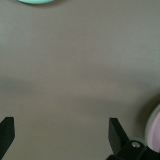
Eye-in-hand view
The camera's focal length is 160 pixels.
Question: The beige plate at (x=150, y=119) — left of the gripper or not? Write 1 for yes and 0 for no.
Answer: 0

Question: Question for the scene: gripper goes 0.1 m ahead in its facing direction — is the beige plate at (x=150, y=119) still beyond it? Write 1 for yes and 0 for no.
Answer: 1

